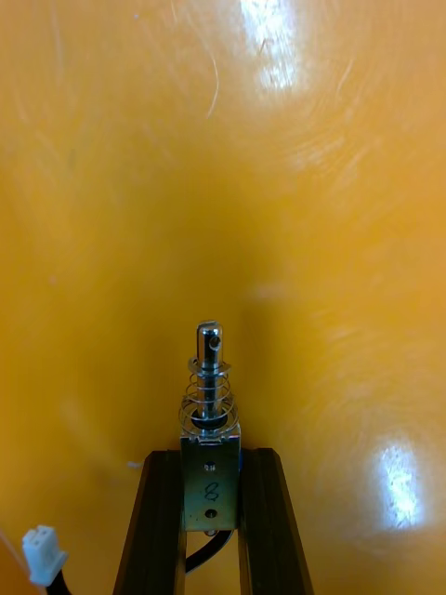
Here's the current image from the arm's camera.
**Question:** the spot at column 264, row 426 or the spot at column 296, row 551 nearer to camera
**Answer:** the spot at column 296, row 551

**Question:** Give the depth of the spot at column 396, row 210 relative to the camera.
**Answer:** 82 millimeters

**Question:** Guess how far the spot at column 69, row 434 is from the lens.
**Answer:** 98 millimeters

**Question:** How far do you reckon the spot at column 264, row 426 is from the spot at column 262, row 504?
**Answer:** 21 millimeters

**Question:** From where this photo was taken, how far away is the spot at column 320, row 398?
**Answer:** 96 millimeters

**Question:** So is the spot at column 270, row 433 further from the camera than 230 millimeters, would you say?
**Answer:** no

